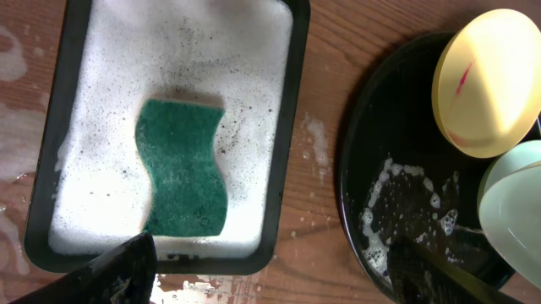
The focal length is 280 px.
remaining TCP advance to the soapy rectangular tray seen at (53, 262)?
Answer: Roughly 8.0 centimeters
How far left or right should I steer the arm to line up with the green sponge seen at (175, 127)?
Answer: 8.1 centimeters to the left
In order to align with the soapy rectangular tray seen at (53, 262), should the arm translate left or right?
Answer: Left
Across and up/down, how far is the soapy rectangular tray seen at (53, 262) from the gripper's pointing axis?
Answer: 16.8 centimeters to the left; 9.6 centimeters down
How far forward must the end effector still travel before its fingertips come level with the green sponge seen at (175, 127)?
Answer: Roughly 14.5 centimeters
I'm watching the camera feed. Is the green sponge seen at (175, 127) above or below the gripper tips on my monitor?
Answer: Above
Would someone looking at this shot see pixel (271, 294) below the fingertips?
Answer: Yes
